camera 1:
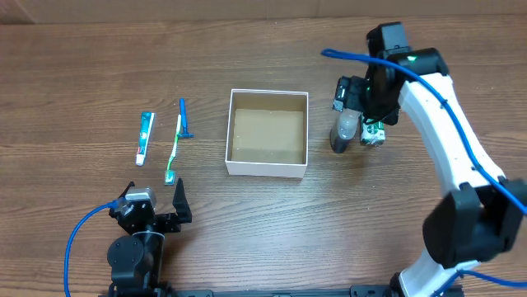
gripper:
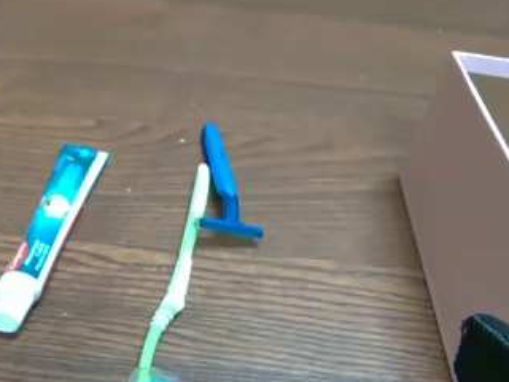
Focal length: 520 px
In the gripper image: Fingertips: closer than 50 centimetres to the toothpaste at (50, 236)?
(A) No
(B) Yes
(B) Yes
